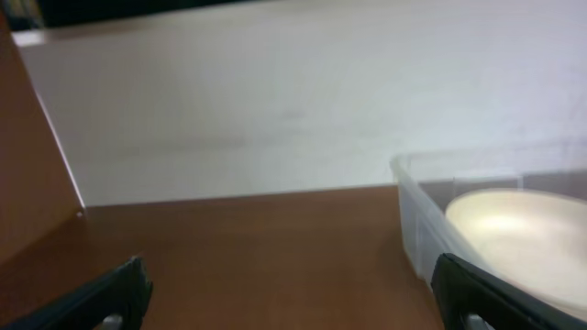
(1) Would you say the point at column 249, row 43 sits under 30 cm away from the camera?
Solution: No.
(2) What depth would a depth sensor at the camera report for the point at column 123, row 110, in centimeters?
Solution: Close to 62.6 cm.
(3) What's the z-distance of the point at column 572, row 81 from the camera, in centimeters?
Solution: Maybe 56.1 cm.
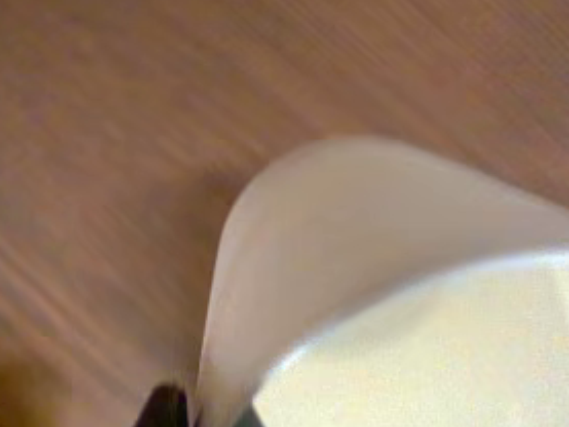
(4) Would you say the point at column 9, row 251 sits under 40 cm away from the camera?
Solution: Yes.
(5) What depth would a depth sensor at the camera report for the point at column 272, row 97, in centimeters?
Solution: Close to 25.2 cm.
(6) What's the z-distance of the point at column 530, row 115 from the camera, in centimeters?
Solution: Maybe 27.0 cm.
